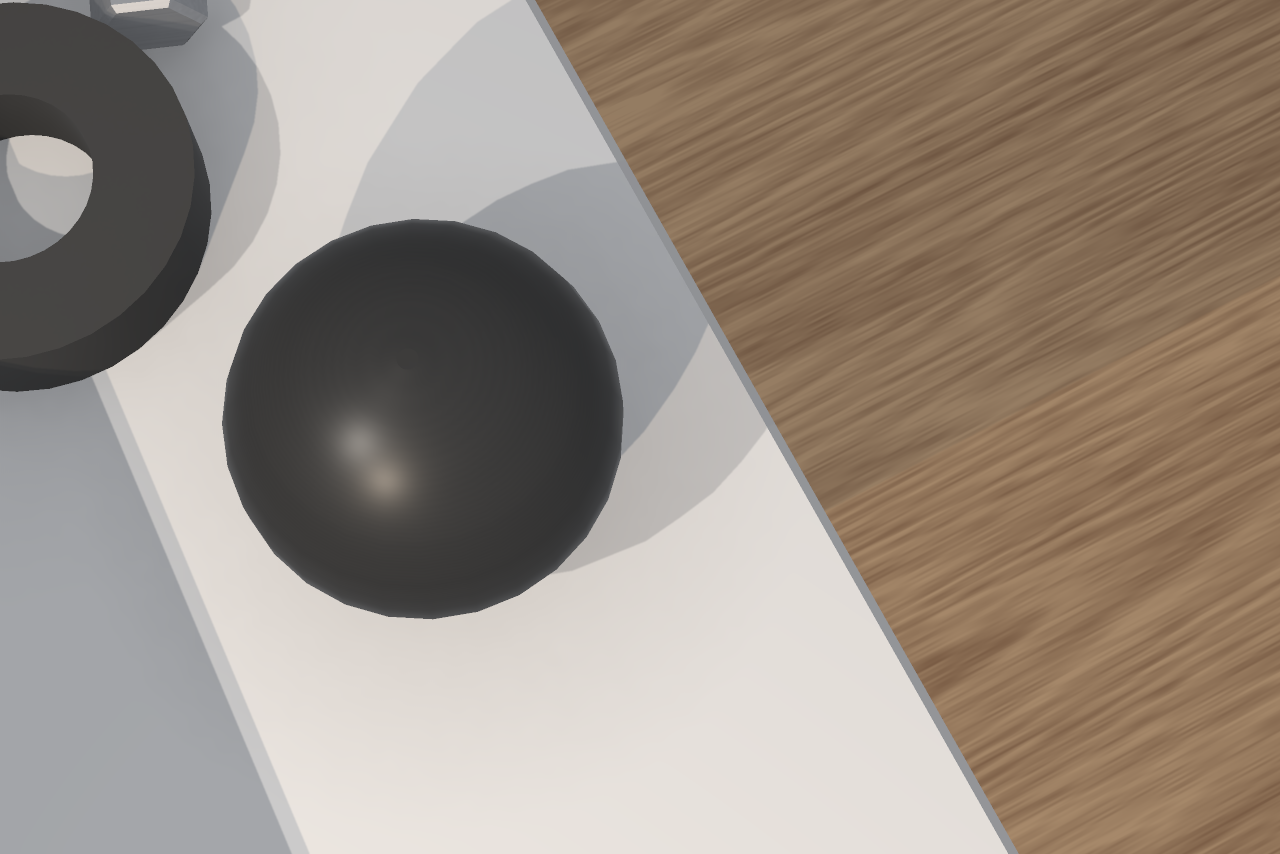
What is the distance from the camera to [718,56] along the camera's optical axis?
4.876 feet

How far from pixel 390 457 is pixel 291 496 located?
0.77 inches

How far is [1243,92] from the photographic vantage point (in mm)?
1480

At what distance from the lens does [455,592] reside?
16.53 inches

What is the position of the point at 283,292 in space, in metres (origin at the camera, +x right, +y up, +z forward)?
(-0.058, 0.022, 0.422)

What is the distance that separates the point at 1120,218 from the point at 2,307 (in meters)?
1.076

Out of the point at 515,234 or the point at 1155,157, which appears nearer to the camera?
the point at 515,234

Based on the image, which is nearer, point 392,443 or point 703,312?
point 392,443

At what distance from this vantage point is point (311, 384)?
40.8cm

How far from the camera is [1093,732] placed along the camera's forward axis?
1.379 metres

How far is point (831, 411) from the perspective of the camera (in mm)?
1428

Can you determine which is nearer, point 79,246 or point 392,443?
point 392,443

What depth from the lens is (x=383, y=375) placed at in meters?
0.404

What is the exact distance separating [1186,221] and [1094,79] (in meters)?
0.098

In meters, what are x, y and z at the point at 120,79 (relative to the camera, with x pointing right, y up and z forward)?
(-0.093, 0.062, 0.469)

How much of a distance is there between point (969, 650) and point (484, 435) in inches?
39.85

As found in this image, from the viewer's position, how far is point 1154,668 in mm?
1388

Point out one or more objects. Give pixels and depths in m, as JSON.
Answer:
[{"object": "ball", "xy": [423, 419], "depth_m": 0.403}]
